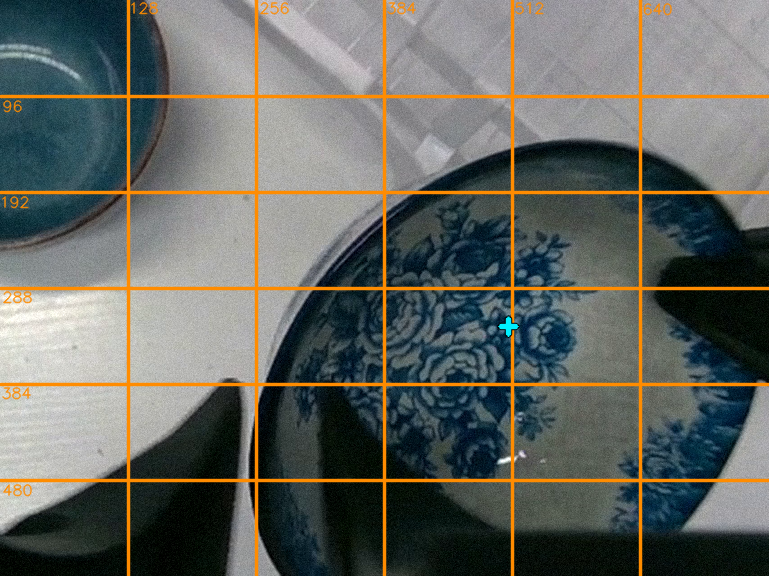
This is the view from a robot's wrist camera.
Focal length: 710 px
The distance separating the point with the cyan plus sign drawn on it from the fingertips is 7.1 centimeters.
